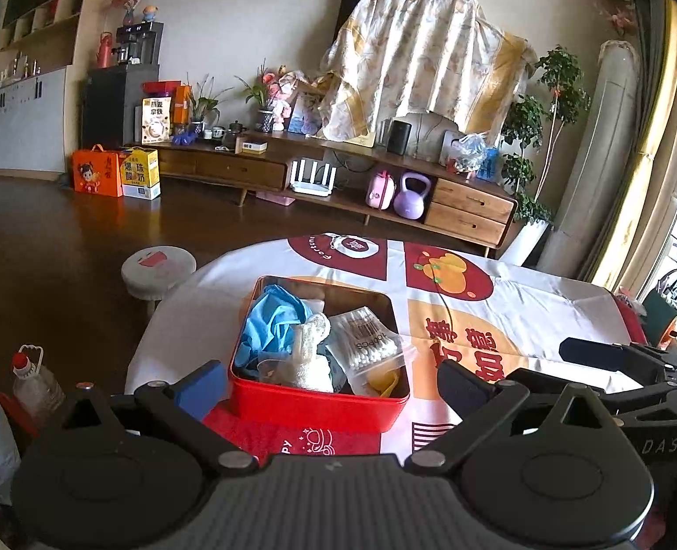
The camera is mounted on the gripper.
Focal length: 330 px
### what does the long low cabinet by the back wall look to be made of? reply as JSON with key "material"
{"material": "wood"}

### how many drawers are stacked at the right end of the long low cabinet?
There are two drawers stacked there.

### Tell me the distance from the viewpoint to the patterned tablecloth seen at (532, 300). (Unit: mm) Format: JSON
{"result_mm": 676}

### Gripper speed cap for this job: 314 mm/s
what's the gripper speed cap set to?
314 mm/s

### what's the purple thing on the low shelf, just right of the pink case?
It's a kettlebell.

